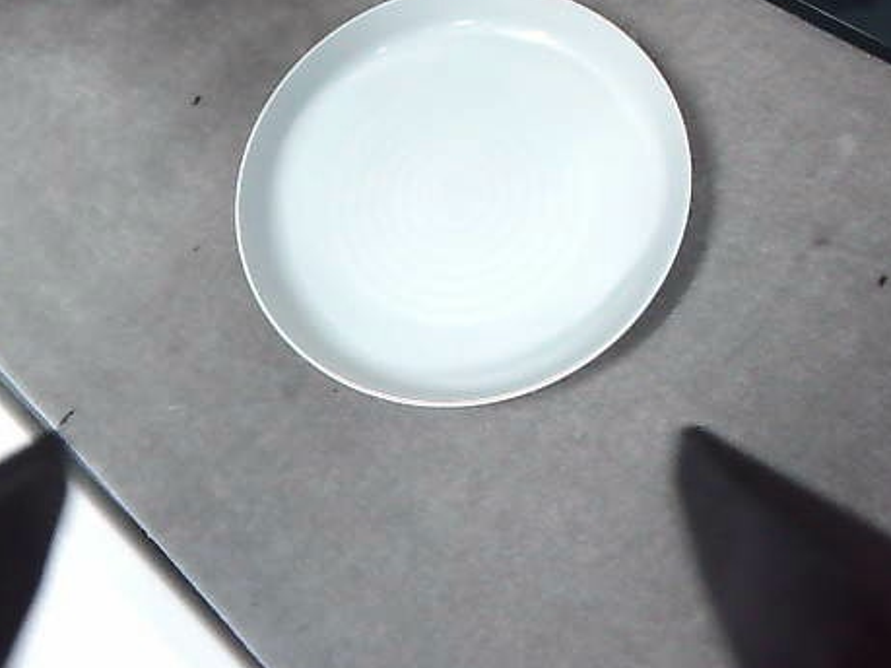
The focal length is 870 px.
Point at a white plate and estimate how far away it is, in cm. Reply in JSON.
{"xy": [464, 175], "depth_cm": 37.0}
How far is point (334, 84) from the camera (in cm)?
39.7
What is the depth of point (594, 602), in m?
0.307
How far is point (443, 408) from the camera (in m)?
0.344
